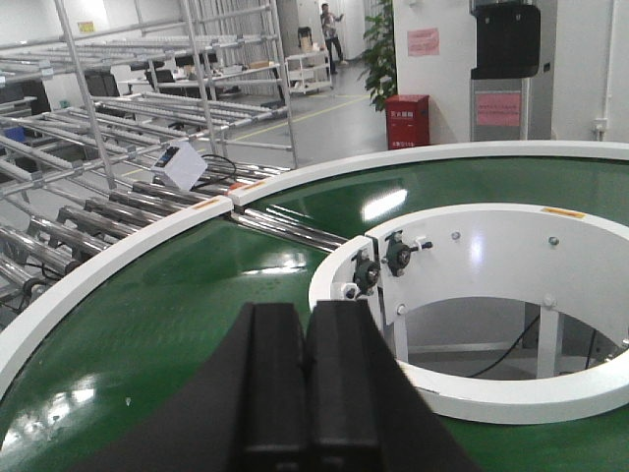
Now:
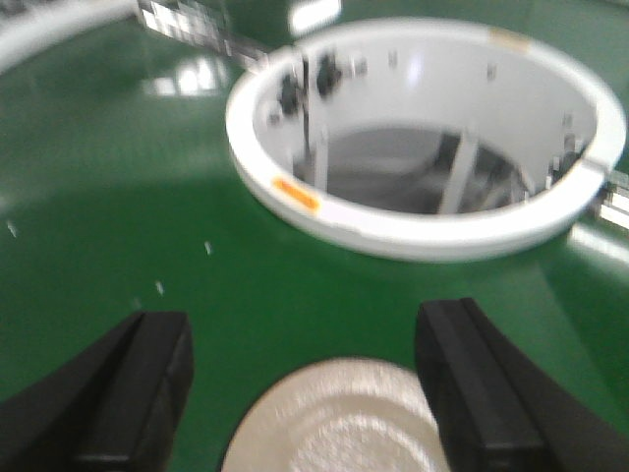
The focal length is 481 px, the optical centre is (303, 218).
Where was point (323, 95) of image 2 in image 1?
[395, 272]
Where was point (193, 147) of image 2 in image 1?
hidden
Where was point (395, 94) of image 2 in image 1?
[463, 267]
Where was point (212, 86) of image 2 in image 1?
[294, 271]
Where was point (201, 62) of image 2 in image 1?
[285, 249]
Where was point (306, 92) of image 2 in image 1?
[377, 269]
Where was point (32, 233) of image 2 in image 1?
[139, 403]
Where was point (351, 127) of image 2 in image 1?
[424, 300]
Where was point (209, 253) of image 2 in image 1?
hidden
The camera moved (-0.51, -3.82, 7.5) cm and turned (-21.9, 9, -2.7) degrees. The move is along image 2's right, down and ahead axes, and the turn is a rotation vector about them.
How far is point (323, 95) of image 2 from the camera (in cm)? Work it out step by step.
Same point in image 1: (395, 272)
Lens distortion: small
Corrected for the turn = (395, 272) rotated by (21.9, -9, 2.7) degrees = (321, 88)
Parallax in y = 88 − 95 = -7 px, too small to triangulate
Depth ≈ 98.1 cm
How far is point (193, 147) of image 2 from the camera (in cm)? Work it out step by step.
Same point in image 1: hidden, so can't triangulate
Depth ≈ 75.5 cm
